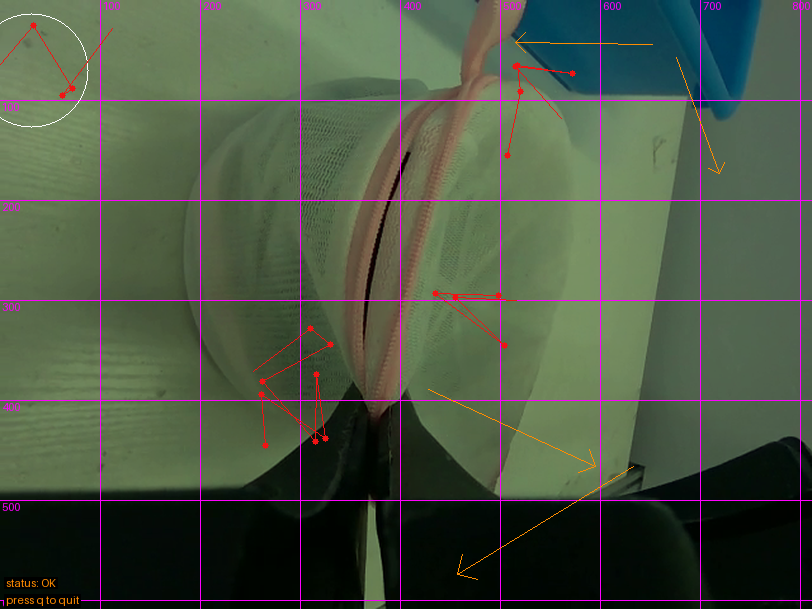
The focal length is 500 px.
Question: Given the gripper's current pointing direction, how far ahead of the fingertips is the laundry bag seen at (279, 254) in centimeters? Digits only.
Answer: 3.8

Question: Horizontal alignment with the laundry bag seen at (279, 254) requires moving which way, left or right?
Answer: left

